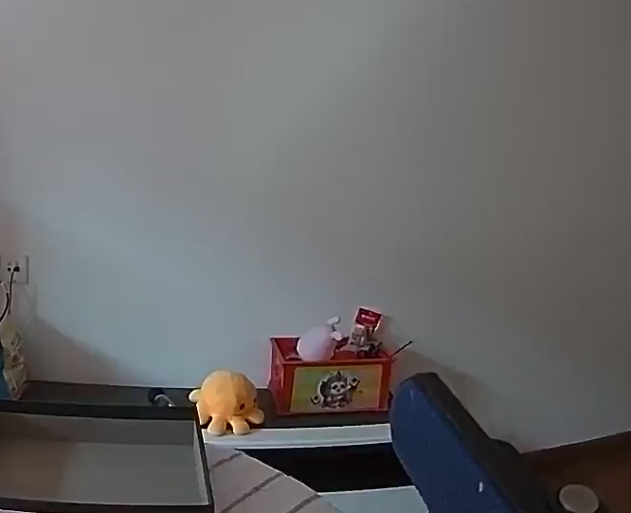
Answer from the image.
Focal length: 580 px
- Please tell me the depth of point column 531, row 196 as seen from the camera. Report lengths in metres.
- 1.924 m
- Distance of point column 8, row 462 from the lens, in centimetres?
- 58.9 cm
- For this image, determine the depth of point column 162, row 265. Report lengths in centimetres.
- 164.8 cm
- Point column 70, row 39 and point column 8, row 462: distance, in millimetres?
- 1318 mm
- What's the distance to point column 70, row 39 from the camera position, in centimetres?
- 150.2 cm
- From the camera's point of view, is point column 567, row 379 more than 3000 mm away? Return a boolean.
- False
